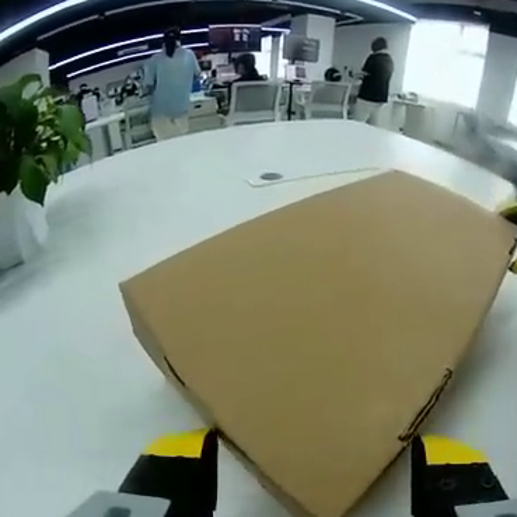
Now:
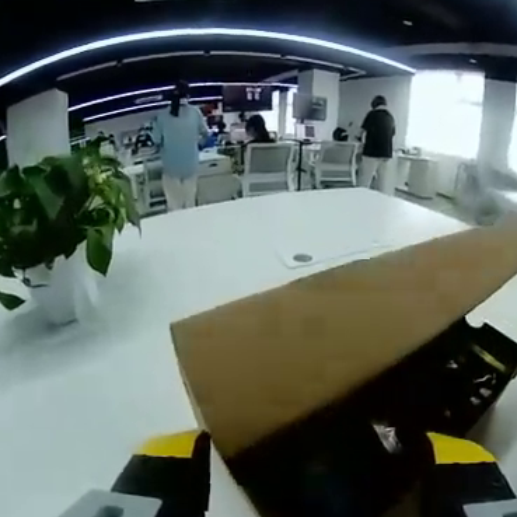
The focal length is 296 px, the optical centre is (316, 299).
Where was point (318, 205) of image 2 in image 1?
[300, 134]
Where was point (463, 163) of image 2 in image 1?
[461, 112]
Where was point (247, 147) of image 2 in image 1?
[233, 87]
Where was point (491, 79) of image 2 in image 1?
[495, 33]
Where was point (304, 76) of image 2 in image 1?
[298, 20]
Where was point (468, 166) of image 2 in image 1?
[467, 115]
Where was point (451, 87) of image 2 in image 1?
[453, 38]
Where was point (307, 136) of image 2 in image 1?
[298, 77]
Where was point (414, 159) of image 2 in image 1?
[410, 104]
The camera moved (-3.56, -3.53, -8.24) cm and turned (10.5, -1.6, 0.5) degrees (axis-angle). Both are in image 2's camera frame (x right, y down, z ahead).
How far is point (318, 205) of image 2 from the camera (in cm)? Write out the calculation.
Same point in image 1: (300, 134)
Lens distortion: too large to triangulate
Depth ≈ 99.4 cm
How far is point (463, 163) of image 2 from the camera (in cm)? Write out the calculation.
Same point in image 1: (461, 112)
Lens distortion: too large to triangulate
Depth ≈ 398.0 cm
